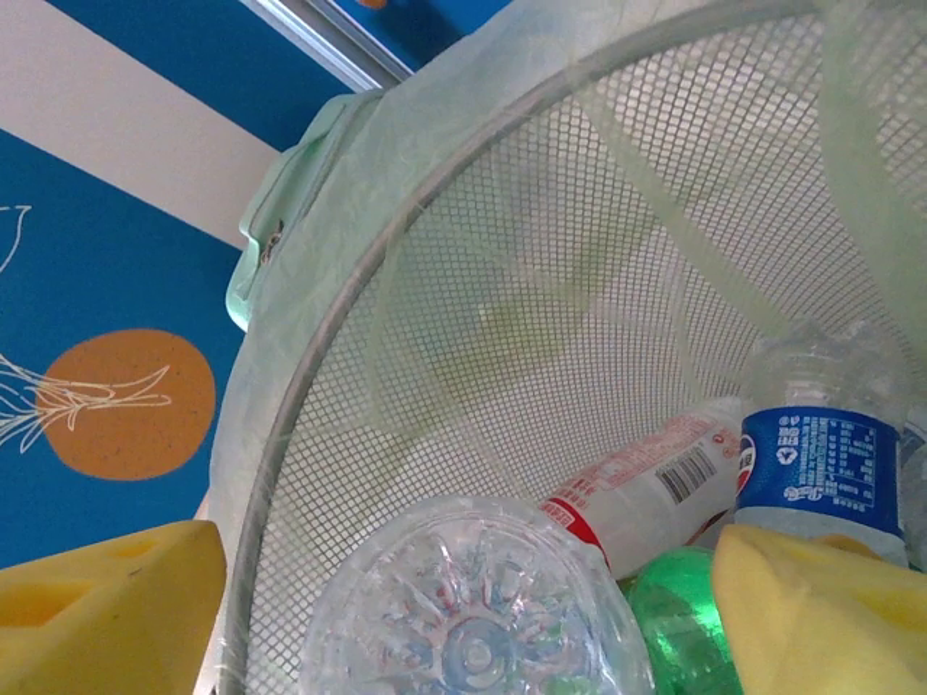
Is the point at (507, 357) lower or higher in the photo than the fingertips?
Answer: Higher.
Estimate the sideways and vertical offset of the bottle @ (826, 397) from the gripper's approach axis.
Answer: 14cm to the right; 5cm down.
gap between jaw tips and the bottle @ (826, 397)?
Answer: 19cm.
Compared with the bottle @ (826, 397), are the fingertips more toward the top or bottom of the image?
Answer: Bottom.
